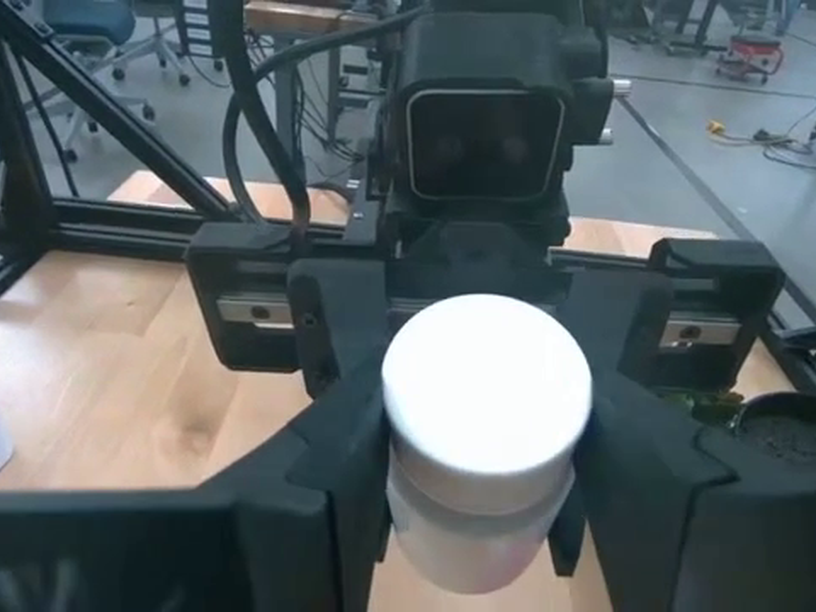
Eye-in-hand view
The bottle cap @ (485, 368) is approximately 33 mm in width.
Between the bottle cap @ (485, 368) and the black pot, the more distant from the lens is the black pot.
